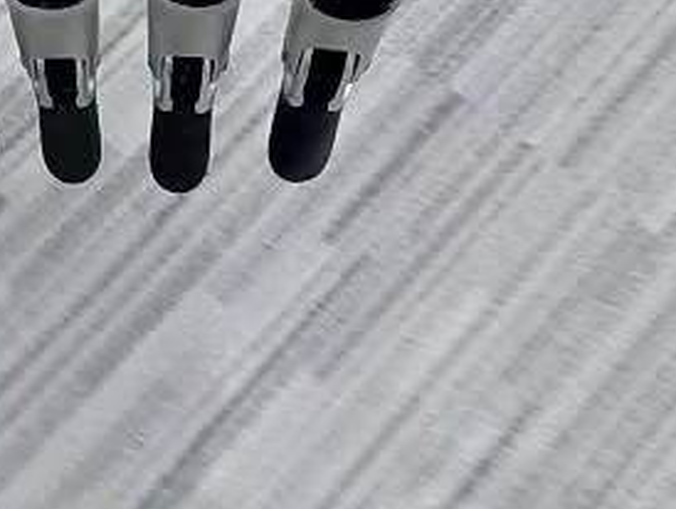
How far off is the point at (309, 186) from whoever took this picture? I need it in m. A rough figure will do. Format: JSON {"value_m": 0.67}
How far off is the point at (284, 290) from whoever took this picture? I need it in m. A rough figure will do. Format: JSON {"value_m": 0.63}
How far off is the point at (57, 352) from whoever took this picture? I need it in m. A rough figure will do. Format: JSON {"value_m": 0.59}
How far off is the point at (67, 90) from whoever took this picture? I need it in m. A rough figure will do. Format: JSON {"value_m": 0.16}
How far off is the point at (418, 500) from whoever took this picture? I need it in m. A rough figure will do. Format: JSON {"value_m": 0.59}
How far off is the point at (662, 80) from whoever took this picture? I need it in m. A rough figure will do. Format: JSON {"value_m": 0.74}
